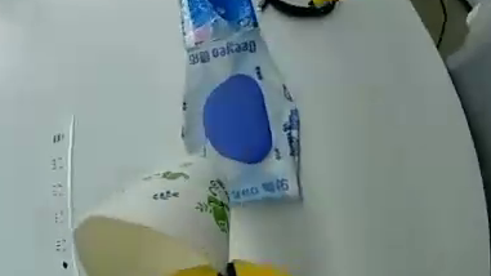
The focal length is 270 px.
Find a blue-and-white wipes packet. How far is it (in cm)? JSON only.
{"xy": [241, 123], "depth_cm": 31.2}
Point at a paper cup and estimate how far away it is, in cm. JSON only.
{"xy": [164, 226], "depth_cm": 9.5}
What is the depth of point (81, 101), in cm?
38.5
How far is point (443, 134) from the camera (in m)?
0.268
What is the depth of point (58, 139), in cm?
37.6
